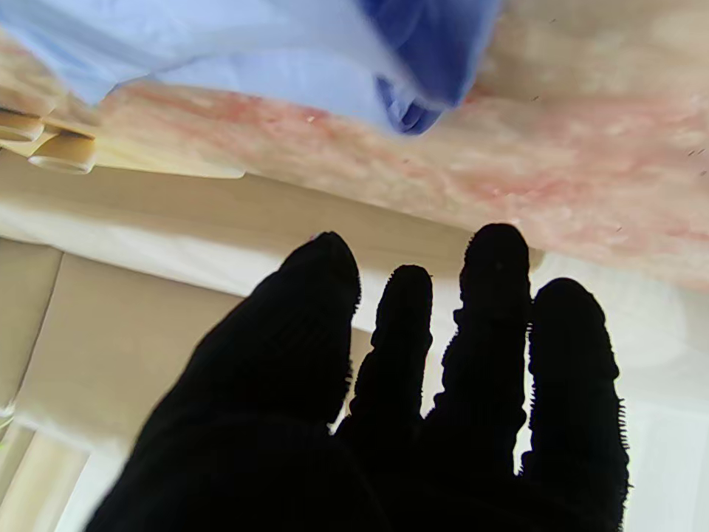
how far is it point (138, 339) to point (91, 403)
A) 9.0 cm B) 17.0 cm
Answer: A) 9.0 cm
how far is it point (47, 291) to point (95, 116)
A) 24.6 cm B) 11.4 cm
Answer: A) 24.6 cm
how far is it point (31, 440) to point (684, 425)
A) 47.7 cm B) 99.2 cm C) 68.8 cm
Answer: C) 68.8 cm
So which is further, point (684, 425) or point (31, 440)?
A) point (684, 425) B) point (31, 440)
Answer: B) point (31, 440)
does point (558, 307) sit closer to the lens than point (95, 116) does
A) No B) Yes
Answer: B) Yes
Need depth of point (138, 339) from the camera.
A) 47.7 cm B) 26.7 cm C) 14.9 cm
Answer: A) 47.7 cm
